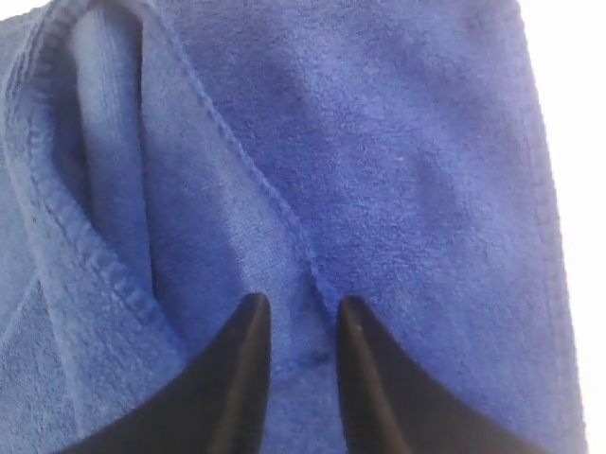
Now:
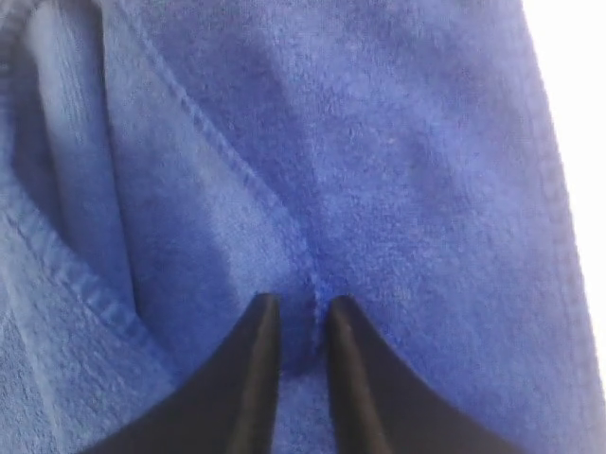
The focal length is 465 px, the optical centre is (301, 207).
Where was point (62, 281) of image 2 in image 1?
[93, 267]
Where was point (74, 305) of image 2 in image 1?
[102, 290]
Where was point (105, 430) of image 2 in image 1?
[122, 405]
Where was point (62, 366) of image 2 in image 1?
[87, 344]
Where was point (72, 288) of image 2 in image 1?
[101, 273]
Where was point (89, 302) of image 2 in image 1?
[116, 287]
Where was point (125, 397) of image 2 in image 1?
[146, 378]
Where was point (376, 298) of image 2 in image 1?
[379, 302]
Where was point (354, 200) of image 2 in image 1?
[363, 210]
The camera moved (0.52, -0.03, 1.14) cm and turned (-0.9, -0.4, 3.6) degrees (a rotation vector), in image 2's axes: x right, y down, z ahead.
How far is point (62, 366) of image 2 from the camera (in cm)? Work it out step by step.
In image 1: (87, 344)
Lens distortion: small
Without the rotation = (87, 344) rotated by (0.9, 0.4, -3.6) degrees = (101, 349)
Shift in x = 101 - 62 = 39 px
Pixels from centre = 101 - 301 = -200 px
Depth = (focal length · move right - pixels from centre · move ahead) / shift = (465 · 0.52 - (-200) · 1.14) / 39 = (241.8 - (-228)) / 39 = 469.8 / 39 = 12.0 cm
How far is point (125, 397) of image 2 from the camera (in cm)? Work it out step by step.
In image 1: (146, 378)
Lens distortion: small
Without the rotation = (146, 378) rotated by (0.9, 0.4, -3.6) degrees = (161, 379)
Shift in x = 161 - 125 = 36 px
Pixels from centre = 161 - 301 = -140 px
Depth = (focal length · move right - pixels from centre · move ahead) / shift = (465 · 0.52 - (-140) · 1.14) / 36 = (241.8 - (-159.6)) / 36 = 401.4 / 36 = 11.1 cm
